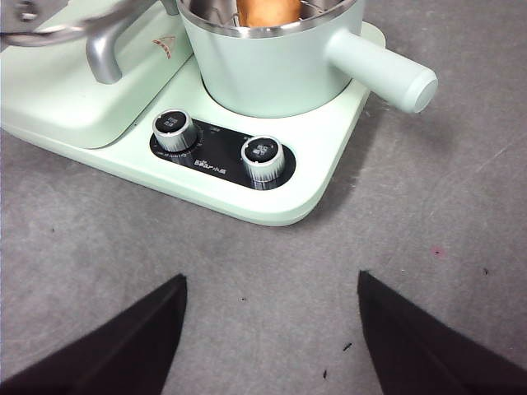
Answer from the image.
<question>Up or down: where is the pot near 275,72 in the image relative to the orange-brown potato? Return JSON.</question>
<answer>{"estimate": "down"}</answer>
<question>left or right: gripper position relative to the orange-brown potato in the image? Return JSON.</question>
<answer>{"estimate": "right"}</answer>
